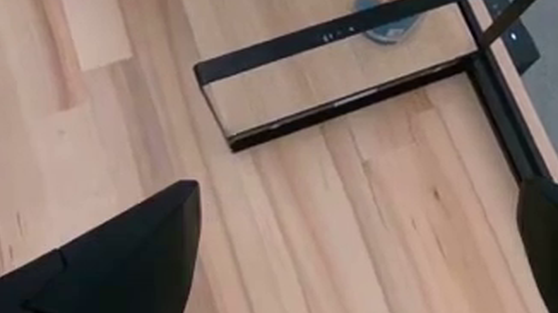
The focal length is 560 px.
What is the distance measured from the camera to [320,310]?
41.6 centimetres

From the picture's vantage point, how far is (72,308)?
6.4cm

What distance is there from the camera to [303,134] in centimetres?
43.8

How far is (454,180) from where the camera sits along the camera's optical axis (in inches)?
16.97

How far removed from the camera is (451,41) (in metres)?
0.402

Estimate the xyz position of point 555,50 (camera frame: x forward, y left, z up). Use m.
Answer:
(1.329, -0.694, 0.265)

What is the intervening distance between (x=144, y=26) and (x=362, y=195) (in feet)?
0.729

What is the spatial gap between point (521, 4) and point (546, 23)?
3.872 ft

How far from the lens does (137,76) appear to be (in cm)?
44.6

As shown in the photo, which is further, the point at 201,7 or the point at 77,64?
the point at 77,64

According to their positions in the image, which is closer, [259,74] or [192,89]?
[259,74]

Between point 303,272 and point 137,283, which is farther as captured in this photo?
point 303,272

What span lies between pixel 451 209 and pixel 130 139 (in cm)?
25.3

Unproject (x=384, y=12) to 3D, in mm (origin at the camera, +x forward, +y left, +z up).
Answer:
(263, -51, 70)

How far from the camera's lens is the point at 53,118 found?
1.444ft

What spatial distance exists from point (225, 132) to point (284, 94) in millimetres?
51

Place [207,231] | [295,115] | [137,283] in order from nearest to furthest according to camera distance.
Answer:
[137,283]
[295,115]
[207,231]

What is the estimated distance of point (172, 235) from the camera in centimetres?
9.1

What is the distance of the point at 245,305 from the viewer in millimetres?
416

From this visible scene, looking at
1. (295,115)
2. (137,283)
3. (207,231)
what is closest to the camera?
(137,283)

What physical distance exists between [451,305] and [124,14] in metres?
0.344

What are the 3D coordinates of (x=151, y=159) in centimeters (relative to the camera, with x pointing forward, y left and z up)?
(43.4, 9.7, -0.2)

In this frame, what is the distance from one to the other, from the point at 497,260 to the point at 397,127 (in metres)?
0.126
